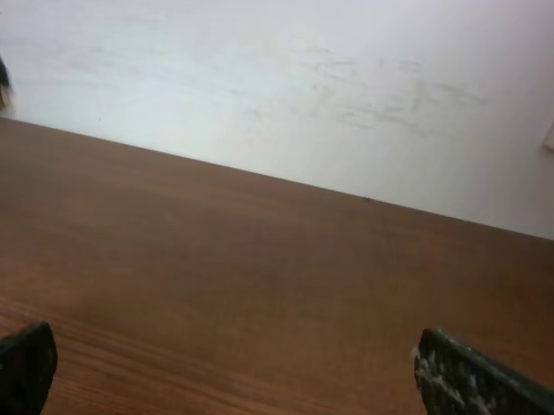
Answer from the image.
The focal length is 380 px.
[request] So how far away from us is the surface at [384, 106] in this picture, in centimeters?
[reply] Close to 57.4 centimeters.
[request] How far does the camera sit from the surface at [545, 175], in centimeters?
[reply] I'd estimate 60.1 centimeters.
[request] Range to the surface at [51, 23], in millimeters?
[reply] Depth: 555 millimeters.
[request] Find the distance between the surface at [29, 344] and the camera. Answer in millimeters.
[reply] It's about 78 millimeters away.
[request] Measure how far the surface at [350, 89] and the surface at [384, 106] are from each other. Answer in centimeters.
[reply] Just about 5.8 centimeters.
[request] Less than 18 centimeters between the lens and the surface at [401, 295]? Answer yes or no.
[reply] No
